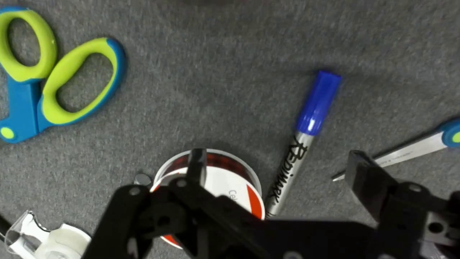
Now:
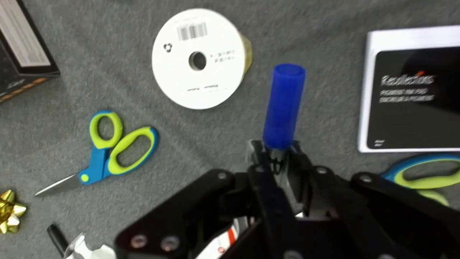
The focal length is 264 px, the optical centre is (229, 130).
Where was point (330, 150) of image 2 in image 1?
[420, 68]
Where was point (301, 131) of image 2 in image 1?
[378, 36]
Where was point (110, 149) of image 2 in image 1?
[41, 81]
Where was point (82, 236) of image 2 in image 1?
[28, 214]
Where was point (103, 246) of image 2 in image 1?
[64, 225]
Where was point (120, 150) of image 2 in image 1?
[60, 84]
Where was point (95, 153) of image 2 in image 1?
[14, 90]
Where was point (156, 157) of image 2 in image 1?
[125, 94]
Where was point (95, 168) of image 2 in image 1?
[21, 117]
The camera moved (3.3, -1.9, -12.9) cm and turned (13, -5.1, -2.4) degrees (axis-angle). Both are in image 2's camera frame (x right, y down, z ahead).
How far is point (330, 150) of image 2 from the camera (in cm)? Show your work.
Match in image 1: (420, 68)
Lens distortion: small
Without the rotation = (420, 68) rotated by (-13, 5.1, 2.4) degrees = (454, 136)
Disparity in x = 454 - 330 = 124 px
Pixels from centre = 454 - 229 = 225 px
Depth = (focal length * move right - pixels from centre * move ahead) / disparity = (264 * 3.3 - 225 * (-12.9)) / 124 = (871.2 - (-2902.5)) / 124 = 3773.7 / 124 = 30.4 cm
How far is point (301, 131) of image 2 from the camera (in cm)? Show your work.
Match in image 1: (378, 36)
Lens distortion: small
Without the rotation = (378, 36) rotated by (-13, 5.1, 2.4) degrees = (405, 103)
Disparity in x = 405 - 301 = 104 px
Pixels from centre = 405 - 229 = 176 px
Depth = (focal length * move right - pixels from centre * move ahead) / disparity = (264 * 3.3 - 176 * (-12.9)) / 104 = (871.2 - (-2270.4)) / 104 = 3141.6 / 104 = 30.2 cm
